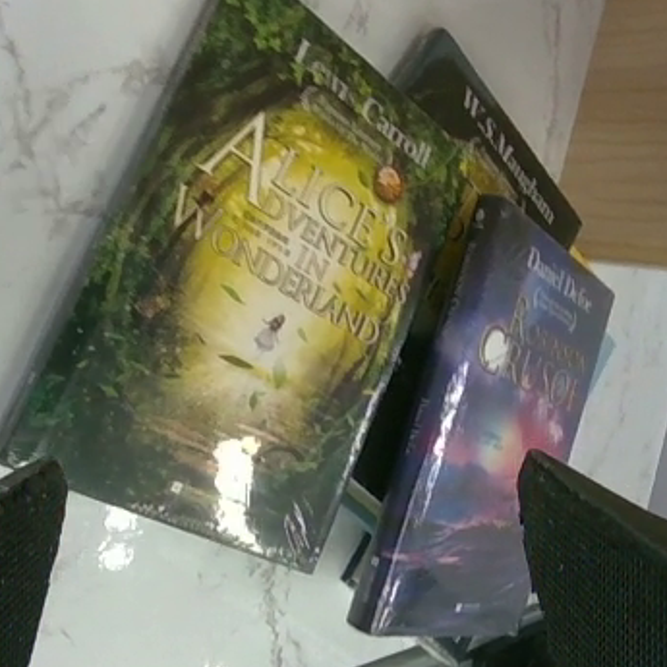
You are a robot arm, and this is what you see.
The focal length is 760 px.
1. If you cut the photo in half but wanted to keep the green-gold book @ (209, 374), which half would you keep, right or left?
left
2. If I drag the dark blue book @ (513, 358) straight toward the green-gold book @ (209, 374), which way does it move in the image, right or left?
left
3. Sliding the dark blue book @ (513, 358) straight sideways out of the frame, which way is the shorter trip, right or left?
right
